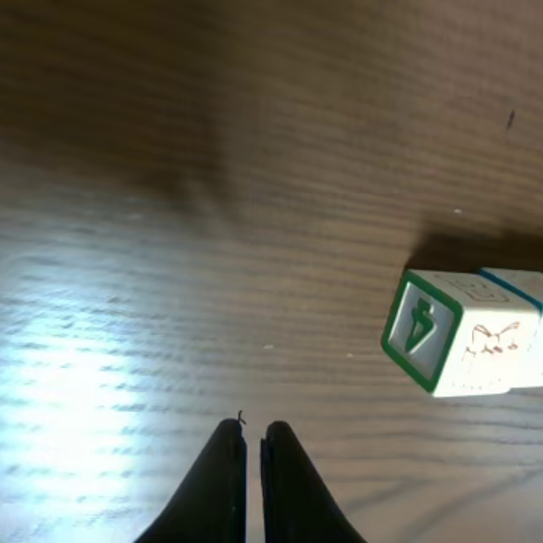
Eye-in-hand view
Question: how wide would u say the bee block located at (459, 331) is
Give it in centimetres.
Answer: 4.1 centimetres

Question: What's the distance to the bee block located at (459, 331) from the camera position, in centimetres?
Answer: 13.6 centimetres

